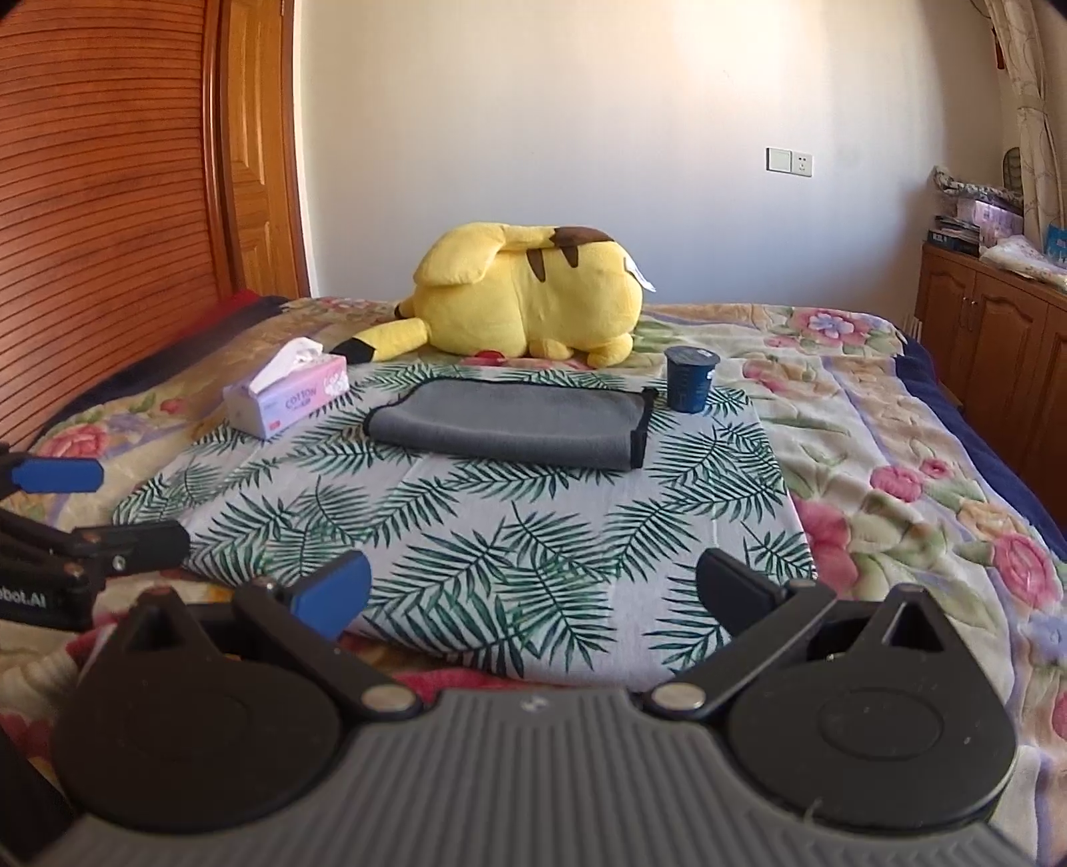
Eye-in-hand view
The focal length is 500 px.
1. The pink tissue box located at x=265, y=413 is how far from the leaf-print cloth located at x=509, y=570? Use mm. Just the number.
356
2. Out of the yellow plush toy and the grey towel, which is closer in?
grey towel
3. What's the z-distance of the pink tissue box located at x=265, y=413 from the camera? Use mm. Just the number.
506
